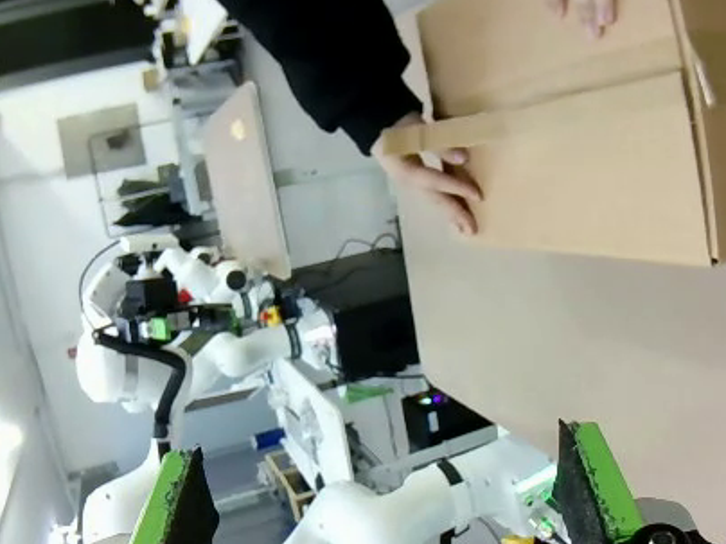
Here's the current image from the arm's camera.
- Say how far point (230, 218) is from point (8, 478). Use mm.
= 2763
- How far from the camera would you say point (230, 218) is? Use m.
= 2.470
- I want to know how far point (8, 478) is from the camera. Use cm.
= 378.1
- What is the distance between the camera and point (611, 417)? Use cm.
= 67.1
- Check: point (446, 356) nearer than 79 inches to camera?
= Yes
